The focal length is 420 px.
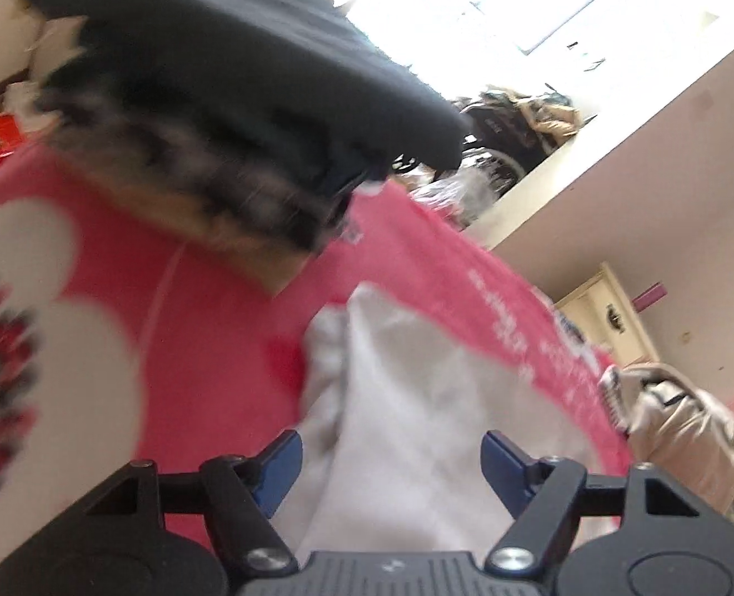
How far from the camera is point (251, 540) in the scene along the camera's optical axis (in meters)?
0.060

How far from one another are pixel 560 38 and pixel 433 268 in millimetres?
3069

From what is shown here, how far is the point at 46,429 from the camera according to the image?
0.476 ft

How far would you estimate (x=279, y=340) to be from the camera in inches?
11.19

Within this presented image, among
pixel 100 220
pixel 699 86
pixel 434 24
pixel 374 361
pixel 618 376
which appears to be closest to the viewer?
pixel 100 220

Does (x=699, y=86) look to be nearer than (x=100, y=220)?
No

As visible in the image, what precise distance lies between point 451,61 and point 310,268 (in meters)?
3.004

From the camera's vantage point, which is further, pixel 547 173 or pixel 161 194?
pixel 547 173

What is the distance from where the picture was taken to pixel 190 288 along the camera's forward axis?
258 mm

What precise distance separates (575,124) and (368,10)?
1.774m

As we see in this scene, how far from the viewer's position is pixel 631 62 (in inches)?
68.70

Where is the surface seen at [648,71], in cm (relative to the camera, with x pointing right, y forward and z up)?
(126.8, 138.4, 110.9)

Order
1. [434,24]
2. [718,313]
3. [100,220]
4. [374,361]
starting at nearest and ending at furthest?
[100,220]
[374,361]
[718,313]
[434,24]

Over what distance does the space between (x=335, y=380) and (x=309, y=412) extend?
0.032 metres

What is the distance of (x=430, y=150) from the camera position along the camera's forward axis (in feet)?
0.764

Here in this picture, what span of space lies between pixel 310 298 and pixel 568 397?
0.450 metres

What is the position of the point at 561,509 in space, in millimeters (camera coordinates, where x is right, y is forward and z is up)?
(37, 65, -40)

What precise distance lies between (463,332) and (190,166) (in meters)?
0.344

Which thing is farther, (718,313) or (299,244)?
(718,313)

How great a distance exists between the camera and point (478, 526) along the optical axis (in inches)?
10.74

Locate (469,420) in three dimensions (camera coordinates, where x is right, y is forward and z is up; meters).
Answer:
(0.091, 0.348, -0.108)

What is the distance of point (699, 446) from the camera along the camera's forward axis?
2.068 ft

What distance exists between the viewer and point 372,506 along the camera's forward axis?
0.227 meters
